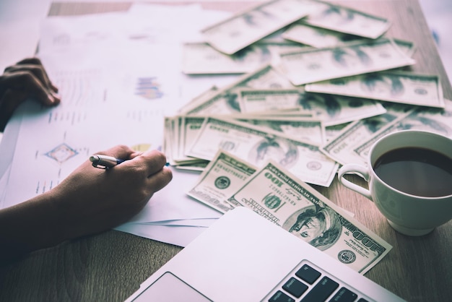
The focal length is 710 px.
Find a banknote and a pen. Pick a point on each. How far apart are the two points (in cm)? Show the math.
Banknote: at (310, 217), depth ~ 70.8 cm
Pen: at (107, 161), depth ~ 71.2 cm
Offset in the image plane ~ 21.2 cm
Depth offset = 71.2 - 70.8 = 0.4 cm
Total distance = sqrt(offset in the image plane**2 + depth offset**2) = sqrt(21.2**2 + 0.4**2) = 21.2 cm
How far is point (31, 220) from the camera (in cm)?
69.6
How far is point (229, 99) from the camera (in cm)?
88.5
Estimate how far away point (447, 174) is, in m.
0.678
